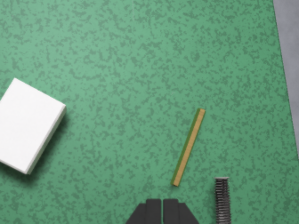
* **distance from camera to the block at 20,126:** 161 millimeters.
* **nearer of the spot at 166,121 and the spot at 21,162:** The spot at 21,162.
* **3D dist the spot at 50,62 to the spot at 213,107:** 86 millimeters.
* **measured distance the spot at 15,29 to the block at 20,126:** 52 millimeters.
* **the spot at 66,111 distance to camera:** 180 millimeters.
* **distance between the spot at 166,121 and the spot at 85,153:** 44 millimeters.
